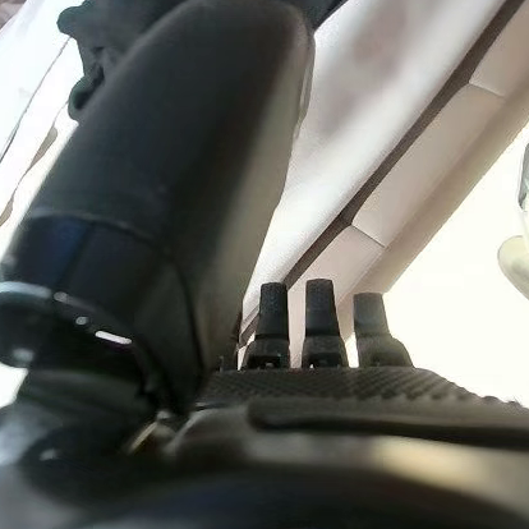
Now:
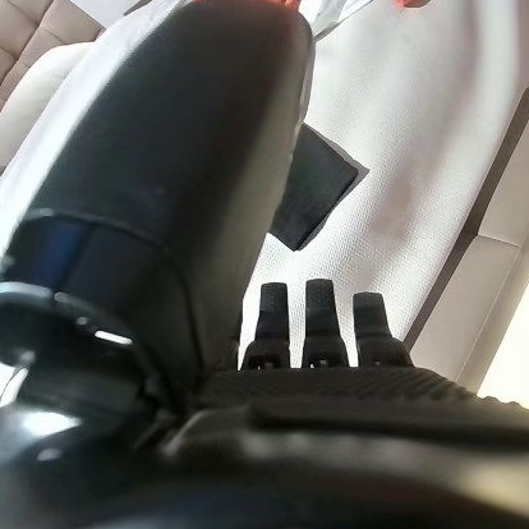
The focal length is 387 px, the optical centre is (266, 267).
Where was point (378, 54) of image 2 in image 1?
out of view
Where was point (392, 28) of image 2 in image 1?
out of view
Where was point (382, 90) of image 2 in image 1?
out of view
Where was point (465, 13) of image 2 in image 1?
out of view
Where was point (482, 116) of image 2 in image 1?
out of view
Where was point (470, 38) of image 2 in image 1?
out of view
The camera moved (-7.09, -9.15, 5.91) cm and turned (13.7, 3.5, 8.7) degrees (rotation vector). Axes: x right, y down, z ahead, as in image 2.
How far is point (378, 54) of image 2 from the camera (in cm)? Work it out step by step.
Same point in image 1: out of view, so can't triangulate
Depth by eye ≈ 48.6 cm
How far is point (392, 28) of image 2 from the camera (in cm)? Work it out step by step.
Same point in image 1: out of view, so can't triangulate
Depth by eye ≈ 49.0 cm
